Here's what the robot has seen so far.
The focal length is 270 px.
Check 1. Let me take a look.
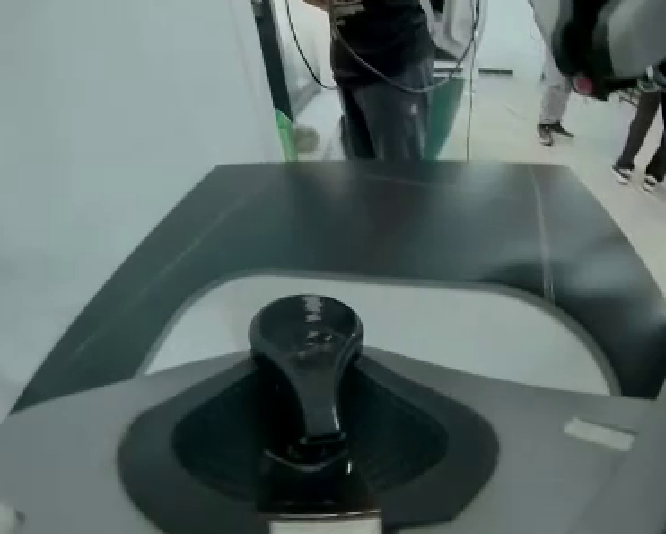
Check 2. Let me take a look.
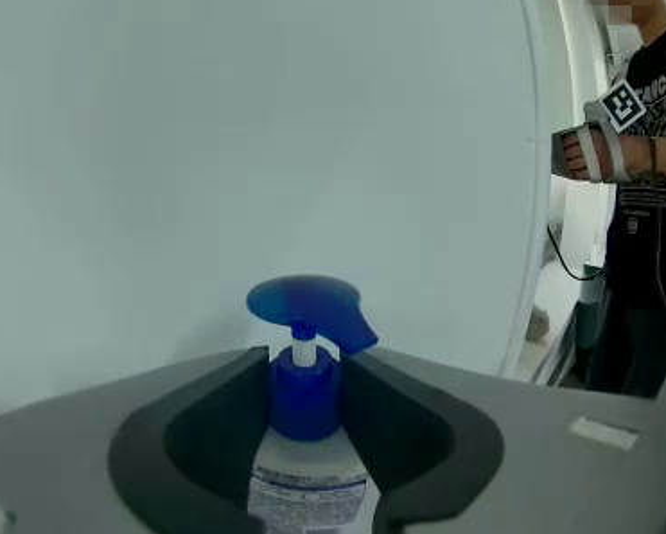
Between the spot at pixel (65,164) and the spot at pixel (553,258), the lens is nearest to the spot at pixel (65,164).
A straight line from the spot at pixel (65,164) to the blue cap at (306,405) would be 12 centimetres long.
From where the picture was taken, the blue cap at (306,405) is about 10 centimetres away.
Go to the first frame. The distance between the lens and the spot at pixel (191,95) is 29 centimetres.
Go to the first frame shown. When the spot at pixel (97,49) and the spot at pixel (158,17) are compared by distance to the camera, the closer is the spot at pixel (97,49).
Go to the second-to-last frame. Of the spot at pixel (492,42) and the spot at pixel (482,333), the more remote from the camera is the spot at pixel (492,42).
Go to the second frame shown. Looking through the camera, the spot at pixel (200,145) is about 9 centimetres away.
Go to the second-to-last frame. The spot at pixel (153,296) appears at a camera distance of 21 centimetres.
